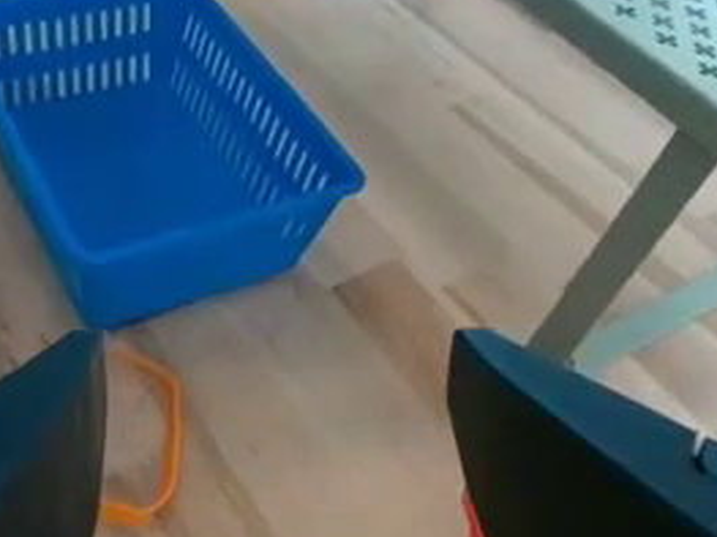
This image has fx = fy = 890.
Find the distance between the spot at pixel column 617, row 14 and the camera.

0.28 m

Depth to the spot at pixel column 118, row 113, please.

0.39 m

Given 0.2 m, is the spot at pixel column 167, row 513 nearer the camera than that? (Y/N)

N

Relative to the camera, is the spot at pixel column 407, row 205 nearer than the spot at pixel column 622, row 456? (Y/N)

N

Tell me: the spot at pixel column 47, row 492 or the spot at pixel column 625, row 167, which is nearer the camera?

the spot at pixel column 47, row 492

